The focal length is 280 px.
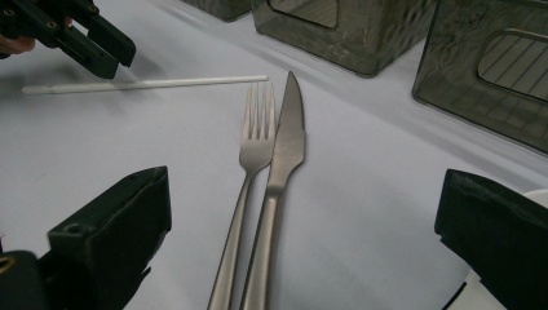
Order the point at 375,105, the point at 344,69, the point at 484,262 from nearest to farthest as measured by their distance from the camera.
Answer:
1. the point at 484,262
2. the point at 375,105
3. the point at 344,69

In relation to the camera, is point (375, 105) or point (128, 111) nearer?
point (375, 105)

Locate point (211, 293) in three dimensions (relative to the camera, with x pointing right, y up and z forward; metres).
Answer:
(-0.030, -0.067, 0.136)

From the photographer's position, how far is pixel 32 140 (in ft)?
0.77

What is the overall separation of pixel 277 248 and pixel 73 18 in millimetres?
254

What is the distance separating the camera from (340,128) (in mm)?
193

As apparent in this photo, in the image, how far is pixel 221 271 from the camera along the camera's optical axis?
0.14m

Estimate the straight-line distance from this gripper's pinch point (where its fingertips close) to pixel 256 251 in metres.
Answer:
0.06

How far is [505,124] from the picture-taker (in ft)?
0.54

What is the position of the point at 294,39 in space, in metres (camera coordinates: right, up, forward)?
(0.019, 0.108, 0.263)

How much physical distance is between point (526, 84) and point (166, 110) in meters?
0.27

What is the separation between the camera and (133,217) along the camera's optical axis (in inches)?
2.57

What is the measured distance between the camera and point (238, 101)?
0.752 feet

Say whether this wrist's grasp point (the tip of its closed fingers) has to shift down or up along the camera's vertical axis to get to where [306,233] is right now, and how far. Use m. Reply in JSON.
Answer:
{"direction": "down", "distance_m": 0.035}

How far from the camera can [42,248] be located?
0.17 m

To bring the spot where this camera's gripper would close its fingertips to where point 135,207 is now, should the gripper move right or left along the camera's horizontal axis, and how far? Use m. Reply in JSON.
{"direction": "left", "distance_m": 0.041}

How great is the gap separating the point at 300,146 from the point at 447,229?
0.367ft

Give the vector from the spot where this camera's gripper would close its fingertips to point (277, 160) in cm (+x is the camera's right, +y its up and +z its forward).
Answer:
(-0.7, 0.3, 6.9)

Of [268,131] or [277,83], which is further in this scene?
[277,83]

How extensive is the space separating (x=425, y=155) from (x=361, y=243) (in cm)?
7.1

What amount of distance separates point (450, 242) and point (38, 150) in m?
0.28

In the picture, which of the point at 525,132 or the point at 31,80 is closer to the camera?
the point at 525,132

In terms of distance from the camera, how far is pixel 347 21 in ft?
0.68

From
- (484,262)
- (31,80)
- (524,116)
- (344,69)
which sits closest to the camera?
(484,262)

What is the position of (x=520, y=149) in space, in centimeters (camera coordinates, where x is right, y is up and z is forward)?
(14.3, 0.3, 16.2)

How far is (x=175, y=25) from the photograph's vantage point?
0.34m

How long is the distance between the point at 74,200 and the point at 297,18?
8.74 inches
